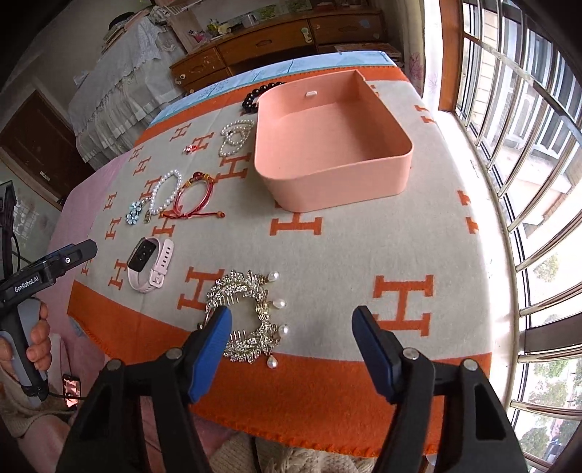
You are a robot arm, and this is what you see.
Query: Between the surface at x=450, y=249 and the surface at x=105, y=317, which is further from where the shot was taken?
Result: surface at x=105, y=317
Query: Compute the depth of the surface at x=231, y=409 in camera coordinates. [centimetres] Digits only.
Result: 14.2
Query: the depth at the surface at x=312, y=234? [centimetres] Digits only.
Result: 18.4
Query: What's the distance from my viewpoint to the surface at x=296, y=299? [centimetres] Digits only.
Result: 16.6
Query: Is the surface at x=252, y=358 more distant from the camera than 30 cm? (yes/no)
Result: No
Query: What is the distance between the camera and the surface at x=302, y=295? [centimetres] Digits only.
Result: 16.6
